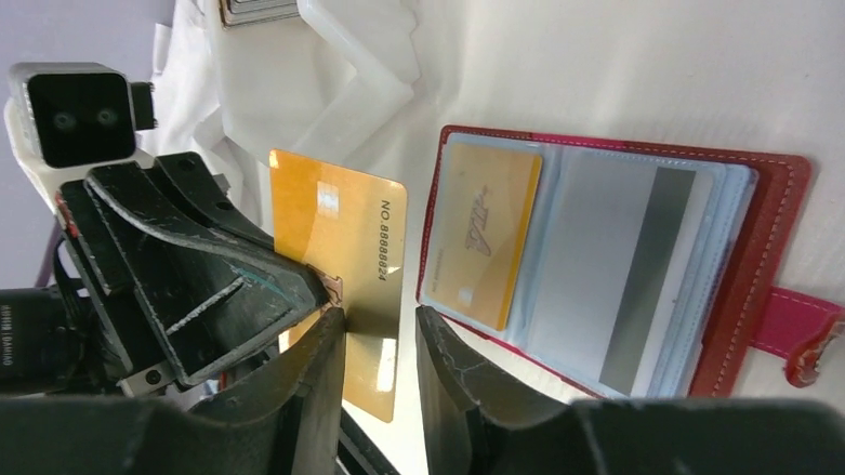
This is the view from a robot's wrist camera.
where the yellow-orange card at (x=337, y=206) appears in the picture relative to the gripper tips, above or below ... Above
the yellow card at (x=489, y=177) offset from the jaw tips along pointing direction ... 9.4 centimeters
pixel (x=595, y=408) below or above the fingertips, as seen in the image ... Below
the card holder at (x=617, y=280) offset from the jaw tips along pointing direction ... 2.6 centimeters
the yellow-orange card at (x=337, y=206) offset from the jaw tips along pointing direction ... 1.9 centimeters
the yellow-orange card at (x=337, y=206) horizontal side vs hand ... Left
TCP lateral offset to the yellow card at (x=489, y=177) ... 5.3 centimeters right
